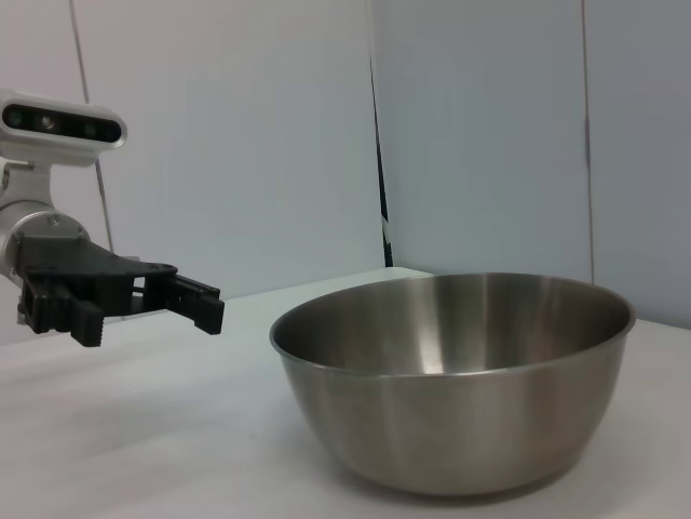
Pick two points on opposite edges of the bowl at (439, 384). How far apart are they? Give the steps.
True size ≈ 19.8 cm
Opposite edges: (293, 390), (616, 379)
Size in pixels = √((616 − 293)² + (390 − 379)²) = 323 px
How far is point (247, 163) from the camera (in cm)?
96.1
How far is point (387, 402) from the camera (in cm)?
36.8
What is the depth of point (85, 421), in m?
0.593
